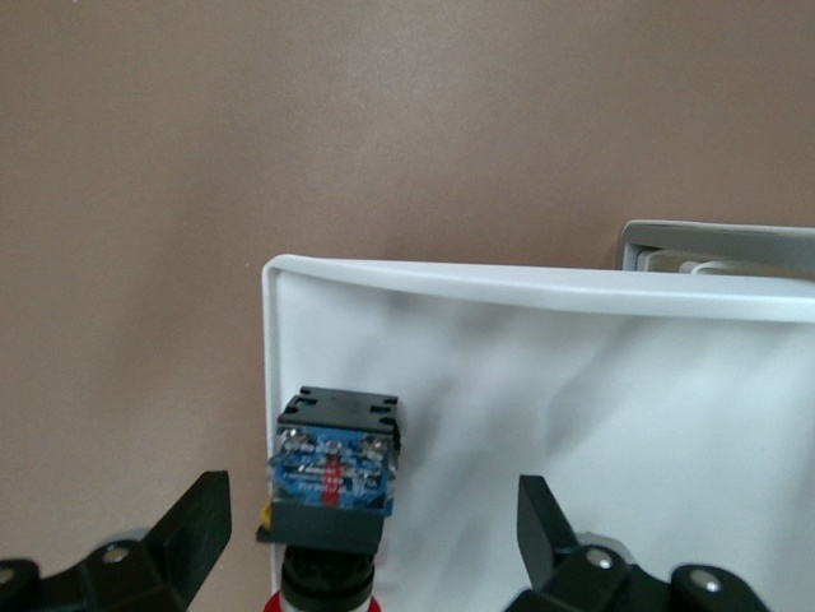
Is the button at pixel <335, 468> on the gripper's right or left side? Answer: left
